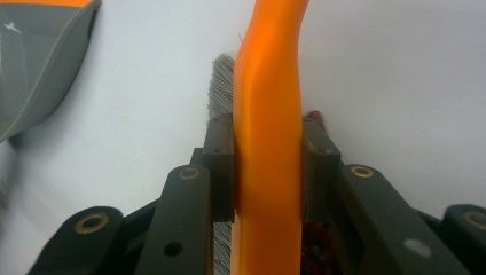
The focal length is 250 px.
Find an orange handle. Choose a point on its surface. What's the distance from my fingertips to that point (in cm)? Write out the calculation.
Where the fingertips would meet: pixel (262, 151), depth ≈ 11.2 cm
Orange handle: pixel (267, 112), depth ≈ 7.7 cm
Ahead = object depth - fingertip depth = 7.7 - 11.2 = -3.5 cm
Right of the fingertips ≈ -0.1 cm
Down from the fingertips ≈ -1.4 cm
Distance = √(ahead² + right² + down²) = √((-3.5)² + (-0.1)² + (-1.4)²) = 3.8 cm
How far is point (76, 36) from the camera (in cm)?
19.1
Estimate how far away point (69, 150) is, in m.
0.21
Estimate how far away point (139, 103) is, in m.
0.17
